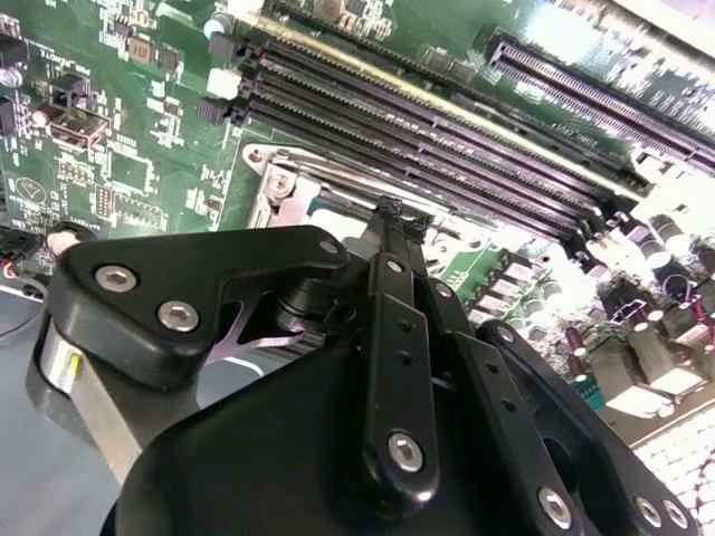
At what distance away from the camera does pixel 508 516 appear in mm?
64

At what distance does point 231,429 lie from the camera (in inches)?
2.44

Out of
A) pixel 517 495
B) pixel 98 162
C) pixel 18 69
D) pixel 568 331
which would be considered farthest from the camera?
pixel 568 331

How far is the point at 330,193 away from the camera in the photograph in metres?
0.171

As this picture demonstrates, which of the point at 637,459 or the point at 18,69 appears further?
the point at 18,69

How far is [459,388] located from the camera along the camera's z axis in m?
0.089

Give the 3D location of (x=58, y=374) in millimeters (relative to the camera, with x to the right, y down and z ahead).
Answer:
(-51, 19, 75)

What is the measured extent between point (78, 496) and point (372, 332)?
0.165m

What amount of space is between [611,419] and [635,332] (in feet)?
0.165

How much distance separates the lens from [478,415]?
0.080m

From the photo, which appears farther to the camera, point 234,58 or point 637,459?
point 234,58

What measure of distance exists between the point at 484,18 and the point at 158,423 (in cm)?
13.4

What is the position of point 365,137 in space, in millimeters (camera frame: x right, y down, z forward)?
(4, -45, 158)

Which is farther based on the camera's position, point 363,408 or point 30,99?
point 30,99

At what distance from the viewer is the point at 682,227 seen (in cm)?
17.2

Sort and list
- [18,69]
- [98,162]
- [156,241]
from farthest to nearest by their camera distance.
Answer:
[98,162]
[18,69]
[156,241]

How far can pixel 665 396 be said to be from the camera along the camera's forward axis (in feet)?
0.639

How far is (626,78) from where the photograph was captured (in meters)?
0.137

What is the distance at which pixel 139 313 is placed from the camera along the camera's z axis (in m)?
0.069

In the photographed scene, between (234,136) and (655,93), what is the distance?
14.2 centimetres

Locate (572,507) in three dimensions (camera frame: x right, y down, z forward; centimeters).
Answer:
(3.3, 3.7, 6.6)

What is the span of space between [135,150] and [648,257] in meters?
0.203
